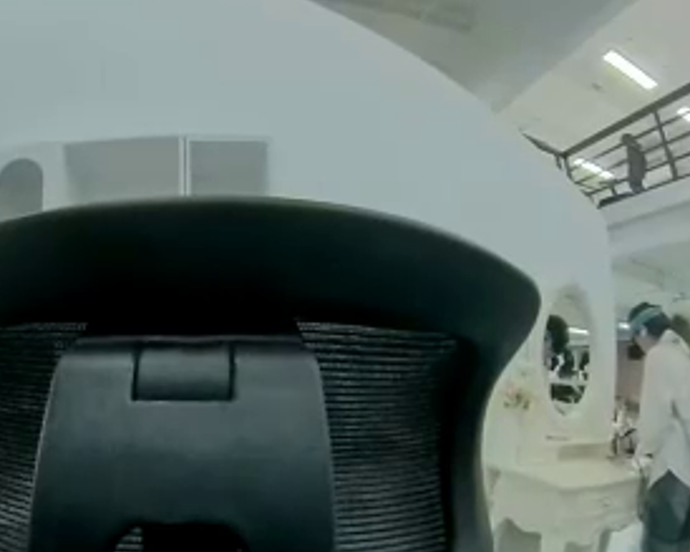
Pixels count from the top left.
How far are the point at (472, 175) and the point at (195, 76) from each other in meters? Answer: 1.24
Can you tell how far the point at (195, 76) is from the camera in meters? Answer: 1.48
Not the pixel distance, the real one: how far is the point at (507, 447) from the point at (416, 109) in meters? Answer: 1.54
